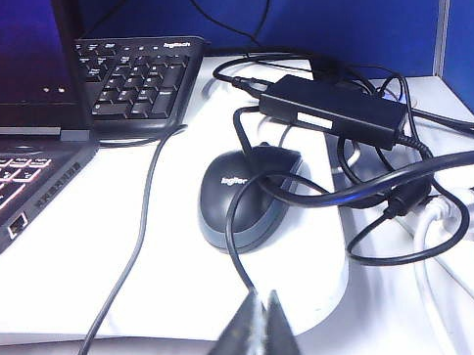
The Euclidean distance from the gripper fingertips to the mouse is 17.2 cm.
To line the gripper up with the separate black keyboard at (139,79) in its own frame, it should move 16.5 cm to the left and 11.9 cm down.
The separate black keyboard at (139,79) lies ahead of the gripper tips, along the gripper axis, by 34.4 cm.
